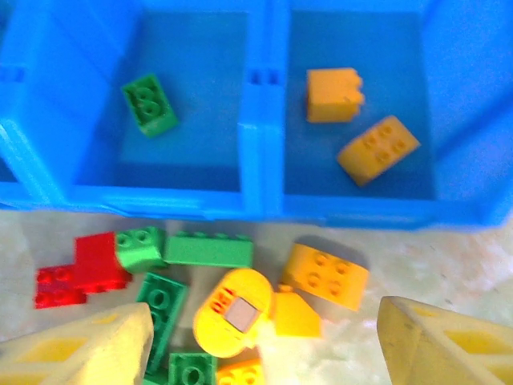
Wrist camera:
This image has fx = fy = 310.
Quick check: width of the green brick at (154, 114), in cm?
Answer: I'd say 3 cm.
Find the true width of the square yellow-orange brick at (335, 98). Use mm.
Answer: Close to 44 mm.
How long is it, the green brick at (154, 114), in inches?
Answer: Estimated 2 in.
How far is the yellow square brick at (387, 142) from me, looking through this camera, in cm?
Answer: 25 cm.
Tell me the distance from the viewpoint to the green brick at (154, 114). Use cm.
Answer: 27 cm from the camera.
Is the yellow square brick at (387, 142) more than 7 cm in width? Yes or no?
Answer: no
